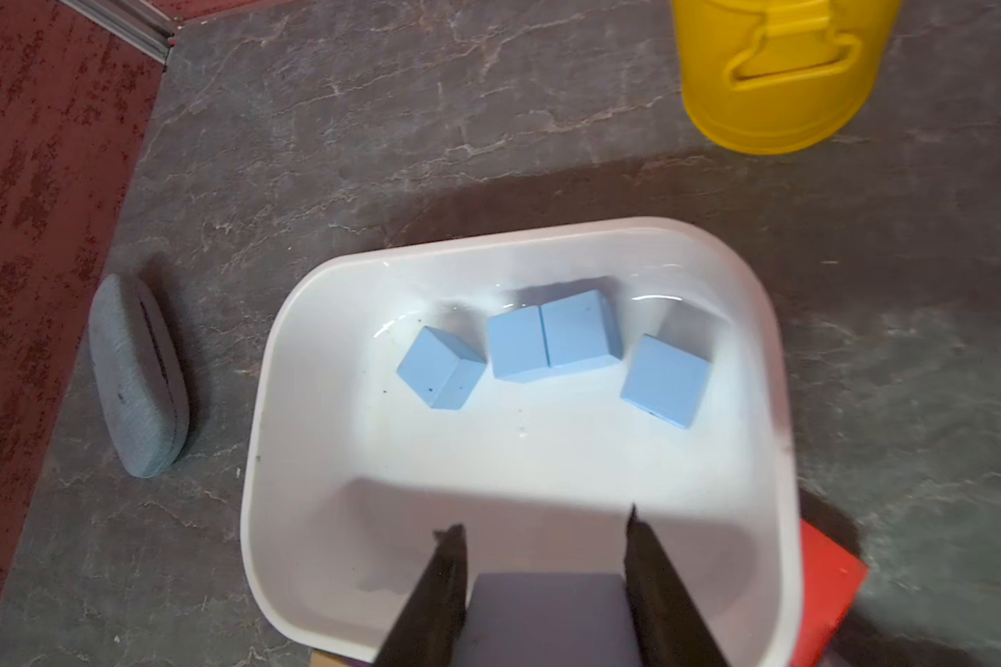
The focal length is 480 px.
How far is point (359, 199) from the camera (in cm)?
34.2
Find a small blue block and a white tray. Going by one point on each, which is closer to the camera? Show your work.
Small blue block: at (441, 367), depth ≈ 24.8 cm
White tray: at (365, 470), depth ≈ 28.5 cm
Compare the depths: 24.8 < 28.5
Closer: small blue block
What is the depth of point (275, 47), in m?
0.421
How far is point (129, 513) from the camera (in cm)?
35.7
